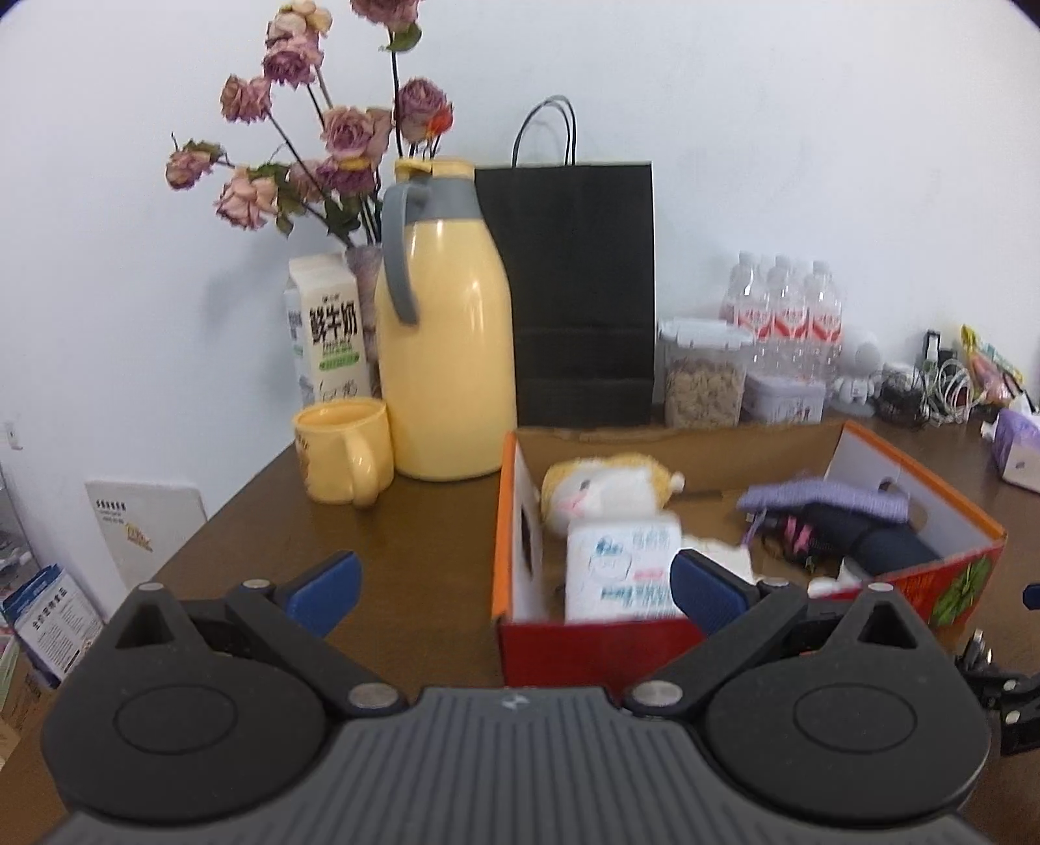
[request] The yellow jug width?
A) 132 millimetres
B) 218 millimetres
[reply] A) 132 millimetres
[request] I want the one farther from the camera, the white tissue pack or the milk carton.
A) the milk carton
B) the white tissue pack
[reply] A) the milk carton
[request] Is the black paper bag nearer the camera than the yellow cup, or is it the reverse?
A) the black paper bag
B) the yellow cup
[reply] B) the yellow cup
